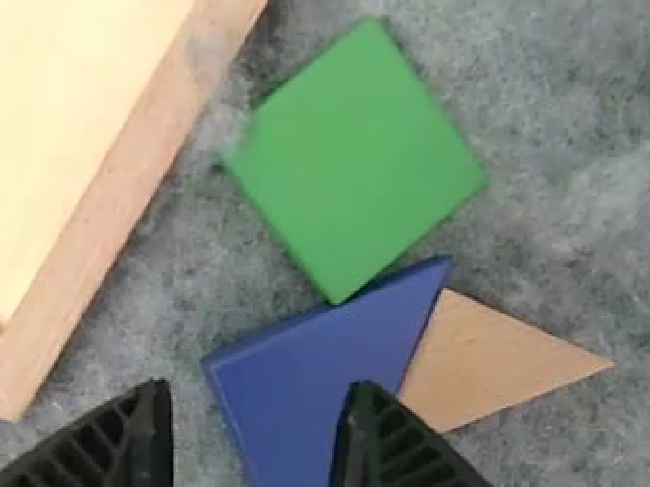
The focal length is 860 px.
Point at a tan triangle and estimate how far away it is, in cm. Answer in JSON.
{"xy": [480, 363], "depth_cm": 15.6}
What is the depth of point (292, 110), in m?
0.15
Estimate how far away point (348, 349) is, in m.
0.15
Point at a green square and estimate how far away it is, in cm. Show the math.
Position in the image: (353, 162)
Edges: (288, 81), (417, 238)
Size in pixels = sqrt((417 - 288)**2 + (238 - 81)**2) = 203 px
True size ~ 3.6 cm
Depth = focal length * true size / size in pixels = 860 * 3.6 / 203 = 15.3 cm
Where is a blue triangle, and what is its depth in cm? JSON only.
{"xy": [280, 382], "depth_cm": 15.3}
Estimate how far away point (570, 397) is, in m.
0.17
